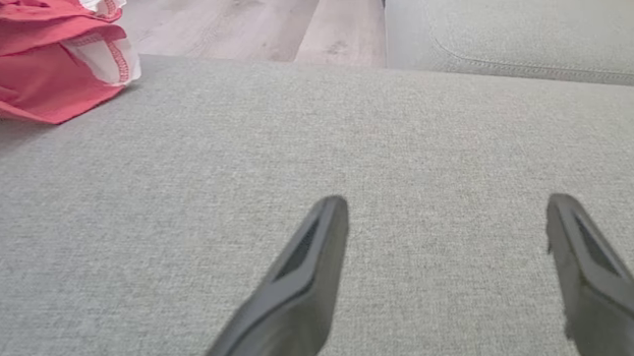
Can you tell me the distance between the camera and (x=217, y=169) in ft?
0.931

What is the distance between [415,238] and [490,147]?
10.0 centimetres

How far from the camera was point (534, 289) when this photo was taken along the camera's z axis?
0.658 ft

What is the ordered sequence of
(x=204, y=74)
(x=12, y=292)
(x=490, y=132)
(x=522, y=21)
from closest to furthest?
(x=12, y=292) → (x=490, y=132) → (x=204, y=74) → (x=522, y=21)

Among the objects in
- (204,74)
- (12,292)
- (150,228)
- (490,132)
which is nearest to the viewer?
(12,292)

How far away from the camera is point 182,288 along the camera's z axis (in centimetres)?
21.5

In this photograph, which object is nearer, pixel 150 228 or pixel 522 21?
pixel 150 228

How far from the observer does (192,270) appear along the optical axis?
0.223 meters

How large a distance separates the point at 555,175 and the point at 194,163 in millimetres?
201

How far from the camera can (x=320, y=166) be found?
28.4 centimetres

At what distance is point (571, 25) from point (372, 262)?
0.598 meters

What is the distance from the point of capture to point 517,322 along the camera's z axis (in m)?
0.188

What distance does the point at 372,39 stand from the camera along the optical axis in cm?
169.8

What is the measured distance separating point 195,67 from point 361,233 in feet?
0.849

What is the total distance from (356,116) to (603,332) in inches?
10.80

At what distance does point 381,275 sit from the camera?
0.214 meters

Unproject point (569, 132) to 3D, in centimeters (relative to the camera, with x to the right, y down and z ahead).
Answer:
(17.2, -3.2, 31.5)

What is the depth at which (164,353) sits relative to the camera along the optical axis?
0.632 ft

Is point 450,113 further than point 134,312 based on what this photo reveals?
Yes

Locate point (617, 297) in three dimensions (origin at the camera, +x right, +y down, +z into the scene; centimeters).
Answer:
(4.5, 1.9, 6.8)

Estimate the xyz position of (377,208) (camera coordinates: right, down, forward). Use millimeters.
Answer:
(30, 15, 250)

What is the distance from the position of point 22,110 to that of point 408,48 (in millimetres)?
566

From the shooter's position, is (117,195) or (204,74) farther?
(204,74)
